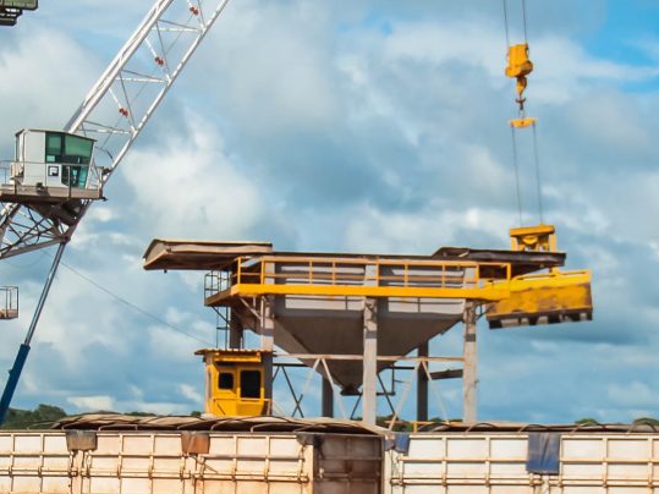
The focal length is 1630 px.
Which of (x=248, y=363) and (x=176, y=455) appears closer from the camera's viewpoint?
(x=176, y=455)

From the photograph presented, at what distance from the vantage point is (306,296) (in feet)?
168

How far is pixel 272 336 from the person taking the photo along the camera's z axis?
50.7m

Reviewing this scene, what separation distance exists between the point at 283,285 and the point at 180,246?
3472 mm

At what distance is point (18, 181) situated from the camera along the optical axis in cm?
6265

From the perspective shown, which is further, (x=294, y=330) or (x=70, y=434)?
(x=294, y=330)

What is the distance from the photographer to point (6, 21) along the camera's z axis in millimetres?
64725

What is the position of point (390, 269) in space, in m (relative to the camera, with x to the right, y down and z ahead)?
(1.93, 0.71, 51.61)

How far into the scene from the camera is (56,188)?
6324 centimetres

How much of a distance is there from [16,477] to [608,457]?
410 inches

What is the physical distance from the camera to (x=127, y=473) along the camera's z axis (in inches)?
1060

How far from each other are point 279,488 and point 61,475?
4311 millimetres

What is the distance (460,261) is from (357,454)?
25.7m

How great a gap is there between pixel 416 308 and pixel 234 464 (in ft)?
86.4

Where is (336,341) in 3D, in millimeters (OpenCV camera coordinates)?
(238, 3110, 53619)

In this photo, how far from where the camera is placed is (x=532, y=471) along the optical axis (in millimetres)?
24084

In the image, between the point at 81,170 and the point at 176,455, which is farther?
the point at 81,170

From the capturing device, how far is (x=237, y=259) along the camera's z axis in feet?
167

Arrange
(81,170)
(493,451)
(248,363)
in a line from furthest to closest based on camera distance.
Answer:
(81,170)
(248,363)
(493,451)

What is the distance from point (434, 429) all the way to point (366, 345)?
85.7 feet

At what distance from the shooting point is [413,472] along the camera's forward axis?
24996 mm

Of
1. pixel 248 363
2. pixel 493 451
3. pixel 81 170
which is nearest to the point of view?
pixel 493 451

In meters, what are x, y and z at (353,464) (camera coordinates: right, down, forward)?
(0.39, 3.45, 26.02)
